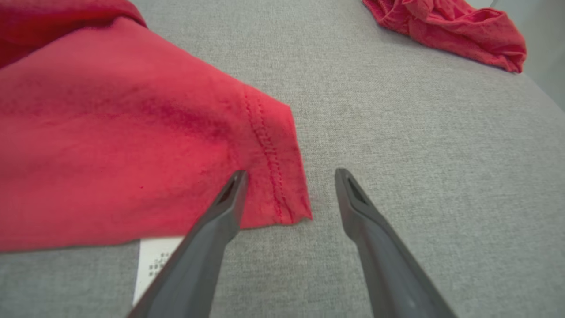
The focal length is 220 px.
further back: point (257,18) or point (61,229)	point (257,18)
depth of point (65,109) (millimeters)	112
measured depth of the white care label at (154,261) (millimeters)	98
point (291,86) camera distance (millimeters)	158
